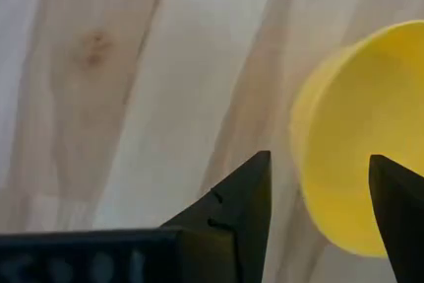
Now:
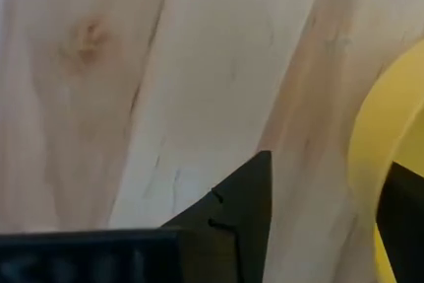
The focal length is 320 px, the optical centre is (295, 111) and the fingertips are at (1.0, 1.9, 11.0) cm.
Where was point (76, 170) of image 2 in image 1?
[78, 150]
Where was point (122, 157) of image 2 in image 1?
[115, 140]
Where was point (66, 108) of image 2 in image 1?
[74, 101]
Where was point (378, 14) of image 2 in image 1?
[307, 30]
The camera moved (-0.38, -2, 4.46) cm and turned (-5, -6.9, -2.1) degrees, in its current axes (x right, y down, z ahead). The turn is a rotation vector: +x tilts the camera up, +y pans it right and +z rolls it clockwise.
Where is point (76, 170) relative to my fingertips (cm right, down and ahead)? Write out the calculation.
Same point in image 1: (78, 150)
Lens distortion: small
Corrected for the turn = (78, 150) rotated by (5, 6.9, 2.1) degrees = (131, 113)
Parallax in y = 113 - 170 = -57 px
Pixels from centre = 113 - 111 = 2 px
Depth = (focal length * move down - pixels from centre * move ahead) / parallax = (320 * (-2) - 2 * 4.46) / (-57) = (-640 - 8.92) / (-57) = -648.92 / (-57) = 11.4 cm
Right of the camera = (x - centre x) * depth / focal length = (76 - 295) * 11.4 / 320 = -7.8 cm
Down from the camera = (y - centre y) * depth / focal length = (170 - 111) * 11.4 / 320 = 2.1 cm
Offset = (right, down, depth) - fingertips = (-7.8, 2.1, 11.4) - (1.0, 1.9, 11.0) = (-8.8, 0.2, 0.4) cm
Between the fingers? no
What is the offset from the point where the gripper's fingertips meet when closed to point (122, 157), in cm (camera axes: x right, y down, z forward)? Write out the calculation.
Same point in image 1: (115, 140)
Lens distortion: small
Corrected for the turn = (115, 140) rotated by (5, 6.9, 2.1) degrees = (163, 106)
Parallax in y = 106 - 157 = -51 px
Pixels from centre = 106 - 111 = -5 px
Depth = (focal length * move down - pixels from centre * move ahead) / parallax = (320 * (-2) - (-5) * 4.46) / (-51) = (-640 - (-22.3)) / (-51) = -617.7 / (-51) = 12.1 cm
Right of the camera = (x - centre x) * depth / focal length = (122 - 295) * 12.1 / 320 = -6.5 cm
Down from the camera = (y - centre y) * depth / focal length = (157 - 111) * 12.1 / 320 = 1.7 cm
Offset = (right, down, depth) - fingertips = (-6.5, 1.7, 12.1) - (1.0, 1.9, 11.0) = (-7.5, -0.2, 1.1) cm
Between the fingers? no
